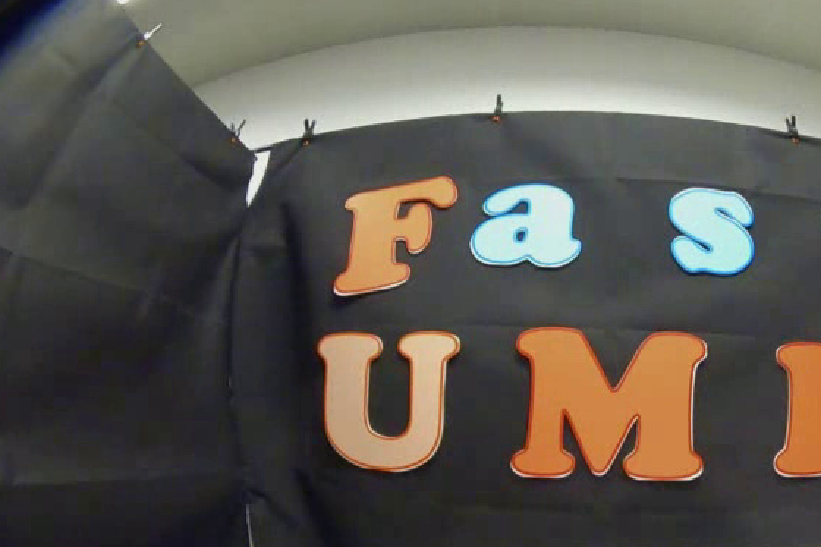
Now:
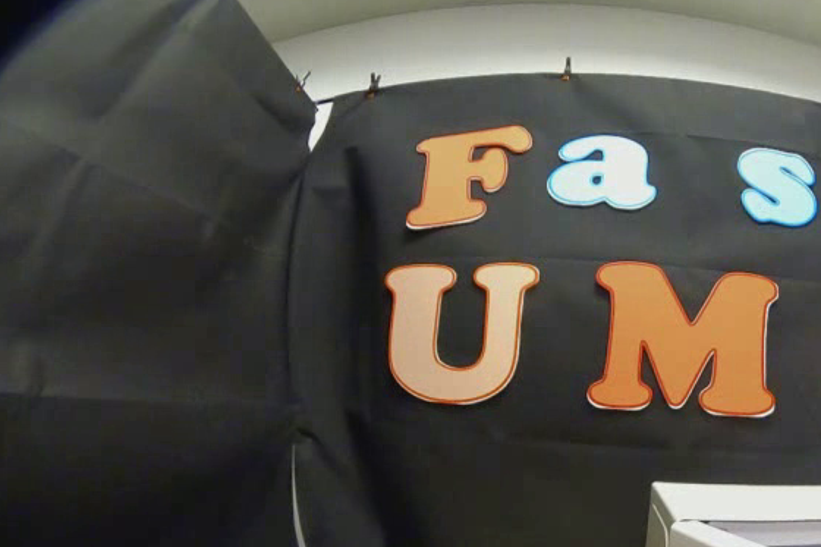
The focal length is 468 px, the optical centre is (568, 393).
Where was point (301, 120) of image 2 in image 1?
[236, 175]
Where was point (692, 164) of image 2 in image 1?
[621, 212]
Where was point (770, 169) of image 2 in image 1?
[705, 211]
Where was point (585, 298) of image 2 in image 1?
[506, 367]
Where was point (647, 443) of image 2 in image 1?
[573, 508]
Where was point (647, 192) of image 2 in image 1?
[571, 247]
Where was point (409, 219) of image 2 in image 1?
[337, 284]
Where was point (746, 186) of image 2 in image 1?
[678, 234]
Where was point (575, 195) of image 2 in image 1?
[498, 254]
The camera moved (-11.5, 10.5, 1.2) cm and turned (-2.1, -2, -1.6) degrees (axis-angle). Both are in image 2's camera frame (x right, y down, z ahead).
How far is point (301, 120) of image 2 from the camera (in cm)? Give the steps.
Match in image 1: (236, 175)
Lens distortion: too large to triangulate
Depth ≈ 82.2 cm
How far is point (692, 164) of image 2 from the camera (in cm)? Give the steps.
Match in image 1: (621, 212)
Lens distortion: too large to triangulate
Depth ≈ 90.8 cm
